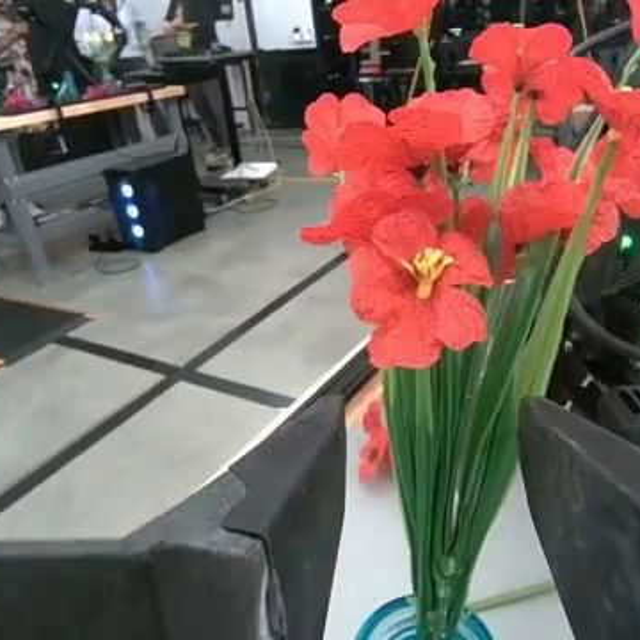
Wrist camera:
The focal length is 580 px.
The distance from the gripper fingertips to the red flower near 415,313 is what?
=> 2.4 centimeters away.
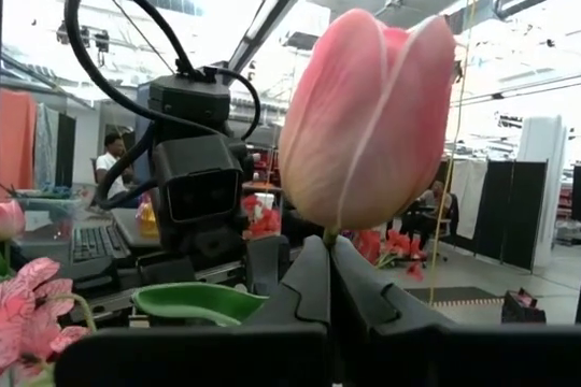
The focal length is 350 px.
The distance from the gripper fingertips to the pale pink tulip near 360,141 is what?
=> 3.7 centimeters away.
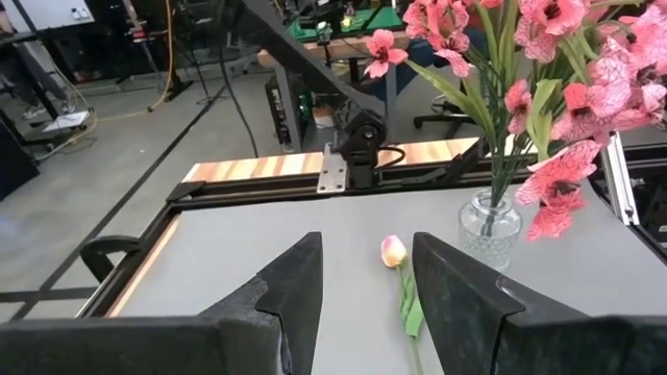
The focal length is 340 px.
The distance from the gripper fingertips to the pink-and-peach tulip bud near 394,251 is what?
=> 35.0 centimeters away.
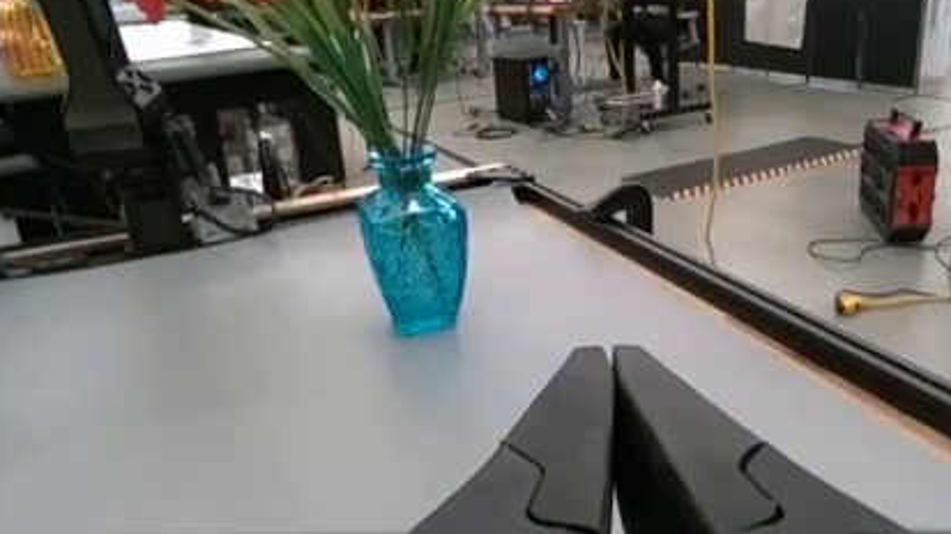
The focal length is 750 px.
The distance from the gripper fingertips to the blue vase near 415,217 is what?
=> 42.4 centimeters away.
